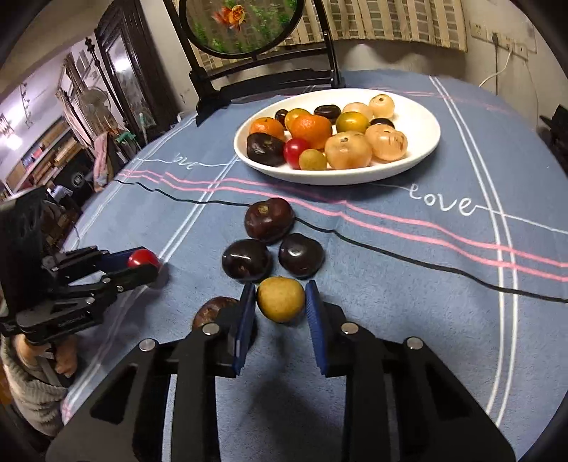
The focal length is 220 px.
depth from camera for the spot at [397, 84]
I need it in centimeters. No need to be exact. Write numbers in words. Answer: thirty-three centimetres
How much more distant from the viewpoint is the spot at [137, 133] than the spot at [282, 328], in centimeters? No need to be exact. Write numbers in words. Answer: one hundred thirty-one centimetres
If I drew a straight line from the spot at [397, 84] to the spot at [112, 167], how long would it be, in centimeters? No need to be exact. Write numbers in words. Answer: two hundred thirteen centimetres
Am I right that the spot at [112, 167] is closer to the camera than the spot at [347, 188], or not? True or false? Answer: false
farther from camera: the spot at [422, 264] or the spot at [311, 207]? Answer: the spot at [311, 207]
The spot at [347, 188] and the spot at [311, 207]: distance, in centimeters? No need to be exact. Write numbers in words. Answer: four centimetres
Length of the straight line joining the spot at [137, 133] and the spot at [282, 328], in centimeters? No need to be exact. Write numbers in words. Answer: two hundred two centimetres
